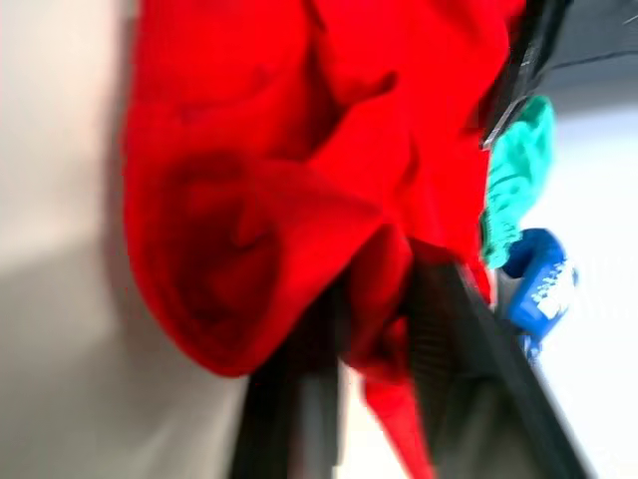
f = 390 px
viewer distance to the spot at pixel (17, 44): 6.3 centimeters.
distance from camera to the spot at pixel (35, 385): 6.5 centimeters.
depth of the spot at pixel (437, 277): 6.6 centimeters.
